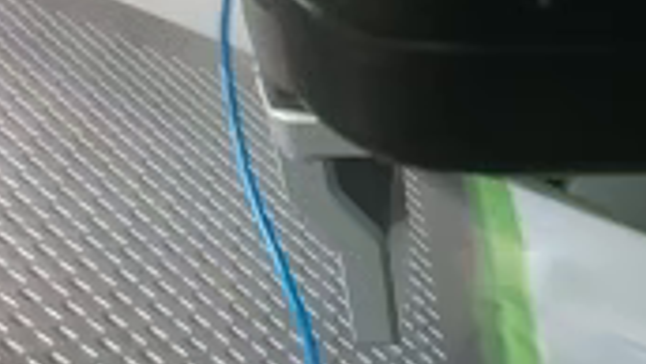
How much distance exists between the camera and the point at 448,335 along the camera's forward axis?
69.1 cm

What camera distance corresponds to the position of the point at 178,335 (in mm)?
592

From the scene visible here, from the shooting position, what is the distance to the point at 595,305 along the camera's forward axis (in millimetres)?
818

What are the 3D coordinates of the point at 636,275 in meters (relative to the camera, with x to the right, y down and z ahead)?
(0.250, 0.075, 0.892)

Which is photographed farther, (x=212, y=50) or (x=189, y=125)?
(x=212, y=50)

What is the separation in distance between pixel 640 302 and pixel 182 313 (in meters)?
0.402

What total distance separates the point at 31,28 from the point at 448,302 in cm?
33.6

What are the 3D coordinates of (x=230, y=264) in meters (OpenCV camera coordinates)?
(-0.052, 0.047, 0.667)

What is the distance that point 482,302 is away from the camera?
29.33 inches

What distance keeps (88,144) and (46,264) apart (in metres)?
0.132

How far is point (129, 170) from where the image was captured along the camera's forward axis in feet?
2.328

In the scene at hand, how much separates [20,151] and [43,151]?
14 millimetres

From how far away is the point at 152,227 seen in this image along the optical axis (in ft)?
2.194

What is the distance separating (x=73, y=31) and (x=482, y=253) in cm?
32.2

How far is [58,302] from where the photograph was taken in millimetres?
581

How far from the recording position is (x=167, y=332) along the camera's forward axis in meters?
0.591

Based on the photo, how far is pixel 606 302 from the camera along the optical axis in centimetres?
83.2

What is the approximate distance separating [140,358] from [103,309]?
1.45 inches

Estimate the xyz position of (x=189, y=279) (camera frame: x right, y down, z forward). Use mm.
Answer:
(-71, 53, 639)
